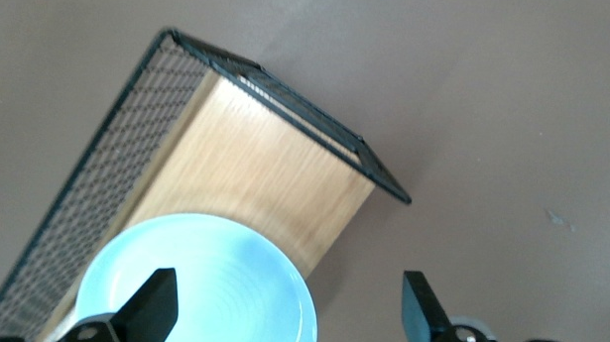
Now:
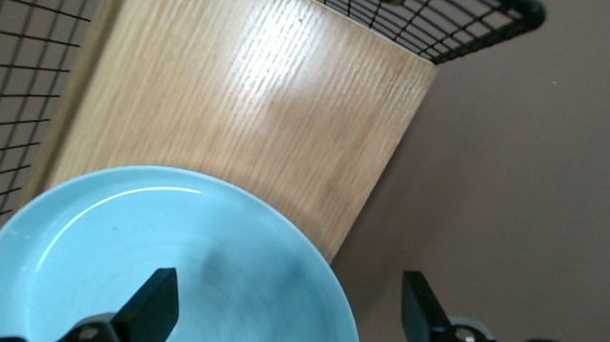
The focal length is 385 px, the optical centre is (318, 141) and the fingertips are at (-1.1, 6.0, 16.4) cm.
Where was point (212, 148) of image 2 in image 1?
[243, 202]
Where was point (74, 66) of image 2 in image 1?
[163, 144]
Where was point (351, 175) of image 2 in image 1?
[325, 229]
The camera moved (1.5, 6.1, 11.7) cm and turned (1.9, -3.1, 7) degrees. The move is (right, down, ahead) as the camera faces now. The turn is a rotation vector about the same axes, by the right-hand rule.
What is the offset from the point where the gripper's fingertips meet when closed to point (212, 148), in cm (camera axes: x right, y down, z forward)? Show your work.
In image 1: (243, 202)
Lens distortion: small
With the camera's turn undone = (243, 202) rotated by (-1.9, 3.1, -7) degrees = (273, 222)
Shift in y = 222 - 148 = 74 px
Pixels from centre = 222 - 141 = 81 px
Depth = (focal length * move down - pixels from centre * move ahead) / shift = (385 * 6.1 - 81 * 11.7) / 74 = (2348.5 - 947.7) / 74 = 1400.8 / 74 = 18.9 cm
Right of the camera = (x - centre x) * depth / focal length = (212 - 318) * 18.9 / 385 = -5.2 cm
Down from the camera = (y - centre y) * depth / focal length = (148 - 141) * 18.9 / 385 = 0.3 cm
From the fingertips = (right, down, depth) - fingertips = (-5.2, 0.3, 18.9) - (-1.1, 6.0, 16.4) = (-4.1, -5.7, 2.5) cm
Between the fingers? no
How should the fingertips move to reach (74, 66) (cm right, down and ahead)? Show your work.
In image 1: (163, 144)
Lens distortion: small
With the camera's turn undone = (163, 144) rotated by (-1.9, 3.1, -7) degrees = (189, 174)
Shift in x = 189 - 74 = 115 px
Pixels from centre = 189 - 318 = -129 px
Depth = (focal length * move right - pixels from centre * move ahead) / shift = (385 * 1.5 - (-129) * 11.7) / 115 = (577.5 - (-1509.3)) / 115 = 2086.8 / 115 = 18.1 cm
Right of the camera ~ -11.6 cm
Down from the camera ~ -3.6 cm
From the fingertips = (right, down, depth) - fingertips = (-11.6, -3.6, 18.1) - (-1.1, 6.0, 16.4) = (-10.5, -9.6, 1.7) cm
Between the fingers? no
